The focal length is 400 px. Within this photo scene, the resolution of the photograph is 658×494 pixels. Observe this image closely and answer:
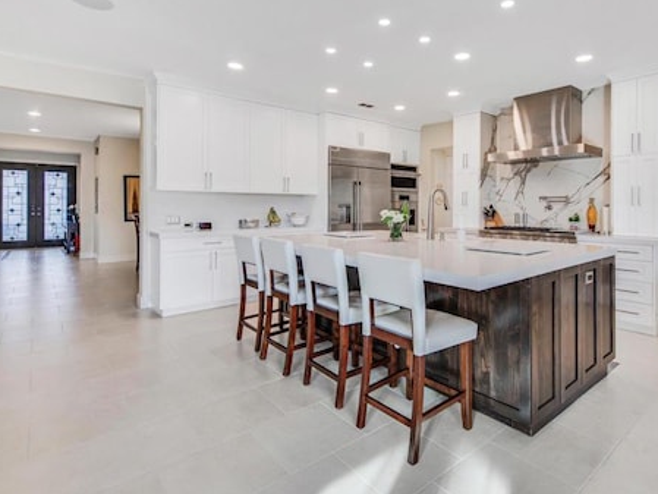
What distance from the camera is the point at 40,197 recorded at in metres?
11.2

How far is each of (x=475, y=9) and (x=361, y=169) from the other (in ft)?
11.2

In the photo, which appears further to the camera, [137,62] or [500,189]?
[500,189]

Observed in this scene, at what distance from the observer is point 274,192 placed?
18.3ft

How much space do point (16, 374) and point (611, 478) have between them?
3.77 meters

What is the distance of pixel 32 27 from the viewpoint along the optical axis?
11.2ft

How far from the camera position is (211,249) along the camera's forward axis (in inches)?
193

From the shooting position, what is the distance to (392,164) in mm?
6494

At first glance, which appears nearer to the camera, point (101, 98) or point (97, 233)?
point (101, 98)

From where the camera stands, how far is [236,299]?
16.9 feet

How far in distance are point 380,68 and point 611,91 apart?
2.52 m

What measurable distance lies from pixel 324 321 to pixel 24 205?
1097cm

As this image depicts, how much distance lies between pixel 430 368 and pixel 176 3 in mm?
3111

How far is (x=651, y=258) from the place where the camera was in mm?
3535

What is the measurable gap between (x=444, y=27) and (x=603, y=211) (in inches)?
115

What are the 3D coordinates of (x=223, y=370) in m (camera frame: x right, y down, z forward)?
(-0.77, 0.91, 3.16)

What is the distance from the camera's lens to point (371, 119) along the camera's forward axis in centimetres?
620

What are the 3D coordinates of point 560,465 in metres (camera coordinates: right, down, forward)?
(1.11, 1.03, 1.87)

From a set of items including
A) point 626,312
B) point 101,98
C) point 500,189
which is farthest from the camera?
point 500,189

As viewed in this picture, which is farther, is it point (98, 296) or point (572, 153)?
point (98, 296)

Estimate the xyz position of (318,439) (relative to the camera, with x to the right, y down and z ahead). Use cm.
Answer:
(-4, 101, 221)

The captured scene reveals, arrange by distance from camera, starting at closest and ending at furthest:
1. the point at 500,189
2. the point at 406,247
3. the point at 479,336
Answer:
1. the point at 479,336
2. the point at 406,247
3. the point at 500,189

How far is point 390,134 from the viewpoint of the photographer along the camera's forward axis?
6465mm
